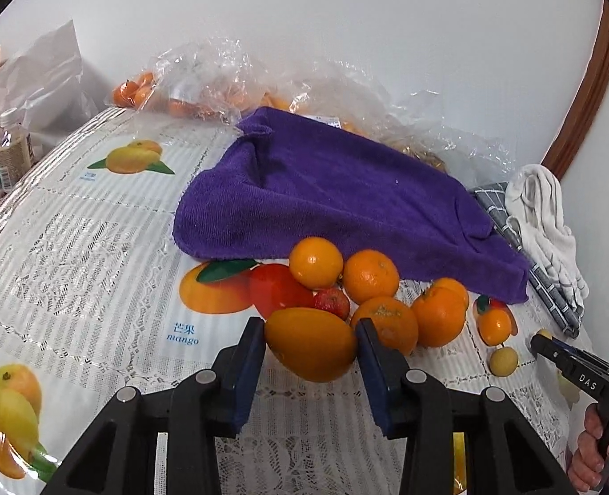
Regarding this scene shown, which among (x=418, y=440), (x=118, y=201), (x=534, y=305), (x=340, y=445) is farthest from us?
(x=534, y=305)

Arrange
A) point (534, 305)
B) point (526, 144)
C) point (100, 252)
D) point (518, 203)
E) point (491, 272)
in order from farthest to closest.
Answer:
point (526, 144) → point (518, 203) → point (534, 305) → point (491, 272) → point (100, 252)

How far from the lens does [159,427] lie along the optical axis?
0.194ft

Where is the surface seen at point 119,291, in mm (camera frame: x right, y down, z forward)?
(-103, 23, 126)

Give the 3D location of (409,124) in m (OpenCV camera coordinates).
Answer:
(0.173, -0.205, 0.397)

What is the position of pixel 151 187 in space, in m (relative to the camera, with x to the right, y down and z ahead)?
(-0.125, -0.050, 0.195)

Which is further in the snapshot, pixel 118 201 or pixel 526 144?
pixel 526 144

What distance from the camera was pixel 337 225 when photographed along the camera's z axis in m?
0.18

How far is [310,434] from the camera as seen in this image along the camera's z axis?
10.8 cm

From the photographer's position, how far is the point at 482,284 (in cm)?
23.7

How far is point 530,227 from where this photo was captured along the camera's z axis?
342 mm

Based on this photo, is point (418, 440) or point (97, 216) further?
point (97, 216)

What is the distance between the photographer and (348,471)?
0.314ft

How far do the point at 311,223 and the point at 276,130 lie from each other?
7.41 inches

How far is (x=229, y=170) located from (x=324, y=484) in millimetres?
189

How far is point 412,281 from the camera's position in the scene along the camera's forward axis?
21.7 cm

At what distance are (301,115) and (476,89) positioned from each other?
0.40 m

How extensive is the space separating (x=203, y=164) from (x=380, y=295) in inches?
7.66

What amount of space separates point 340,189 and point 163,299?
0.670 ft

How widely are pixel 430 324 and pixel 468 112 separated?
51.0cm

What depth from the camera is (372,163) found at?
0.36 meters

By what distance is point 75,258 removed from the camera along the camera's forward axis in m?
0.12

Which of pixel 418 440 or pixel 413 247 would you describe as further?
pixel 413 247
